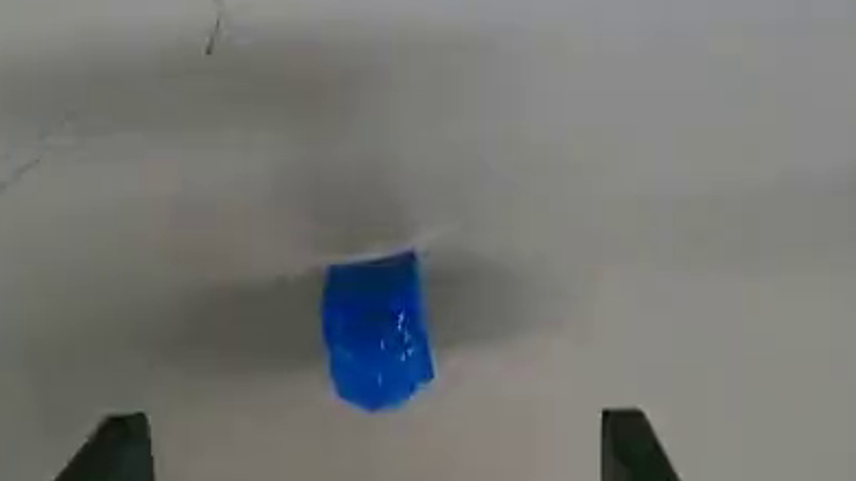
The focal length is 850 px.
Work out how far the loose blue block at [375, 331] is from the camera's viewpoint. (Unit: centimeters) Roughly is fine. Its depth is about 25 centimeters.
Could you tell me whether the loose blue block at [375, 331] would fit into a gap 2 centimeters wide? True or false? false
